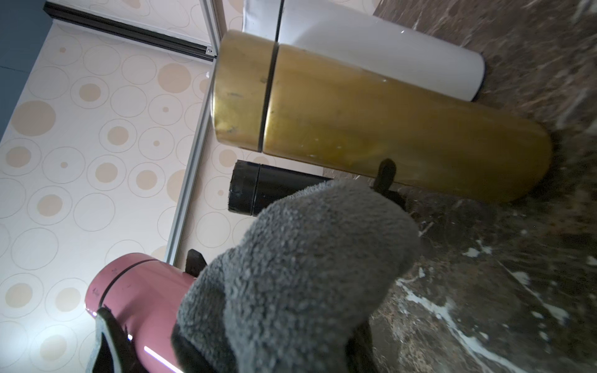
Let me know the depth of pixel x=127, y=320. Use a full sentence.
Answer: The camera sees pixel x=127, y=320 at a depth of 15.7 cm.
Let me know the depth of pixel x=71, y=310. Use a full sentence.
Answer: The camera sees pixel x=71, y=310 at a depth of 56.8 cm.
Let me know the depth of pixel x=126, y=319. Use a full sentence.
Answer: The camera sees pixel x=126, y=319 at a depth of 15.7 cm.
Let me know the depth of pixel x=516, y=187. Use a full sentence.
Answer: The camera sees pixel x=516, y=187 at a depth of 14.2 cm.
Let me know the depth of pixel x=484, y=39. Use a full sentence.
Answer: The camera sees pixel x=484, y=39 at a depth of 20.2 cm.
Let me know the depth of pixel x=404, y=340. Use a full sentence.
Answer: The camera sees pixel x=404, y=340 at a depth of 23.6 cm.
